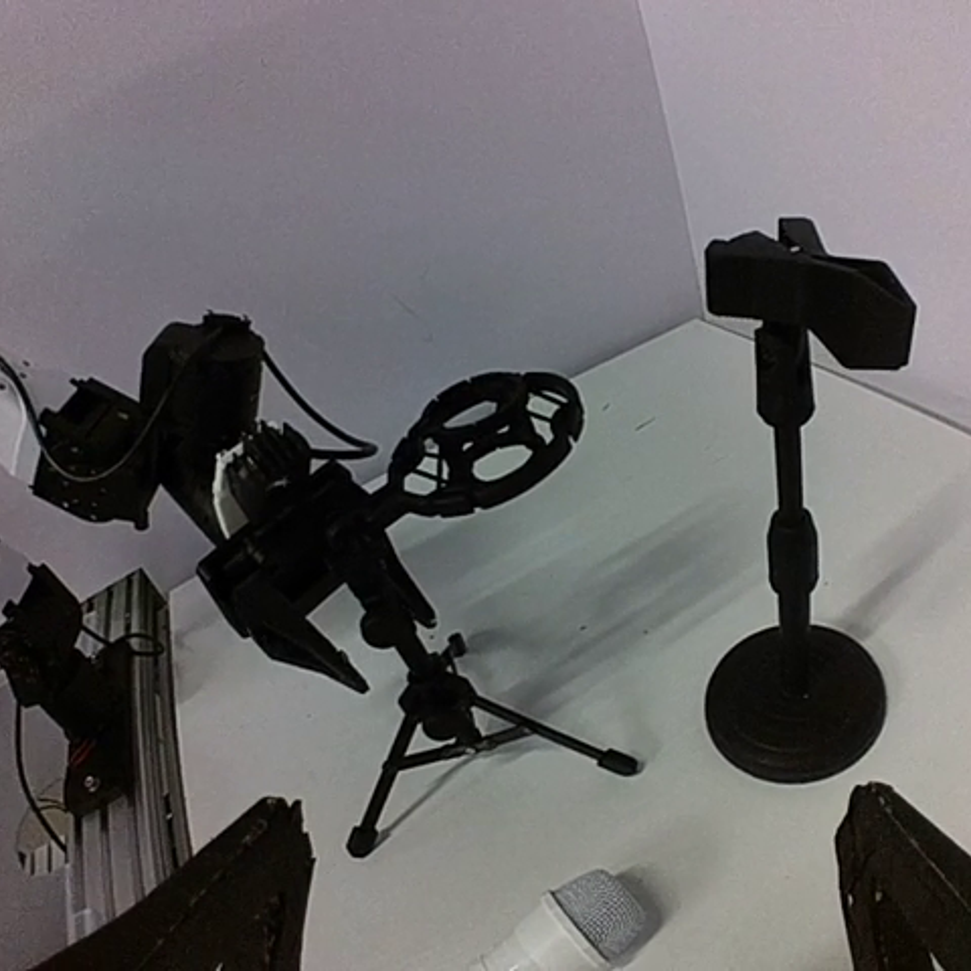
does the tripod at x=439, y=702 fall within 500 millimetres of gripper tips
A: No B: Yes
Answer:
B
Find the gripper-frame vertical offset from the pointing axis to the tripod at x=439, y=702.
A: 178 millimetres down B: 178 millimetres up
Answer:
A
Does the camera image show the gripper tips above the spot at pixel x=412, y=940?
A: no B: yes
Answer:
B
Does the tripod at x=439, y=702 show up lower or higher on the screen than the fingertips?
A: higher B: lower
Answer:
A
